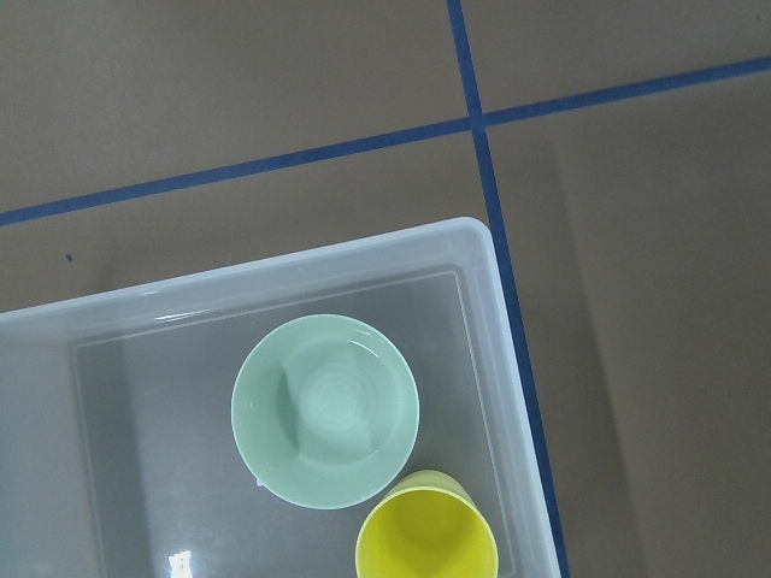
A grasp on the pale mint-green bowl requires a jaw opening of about 11.8 centimeters.
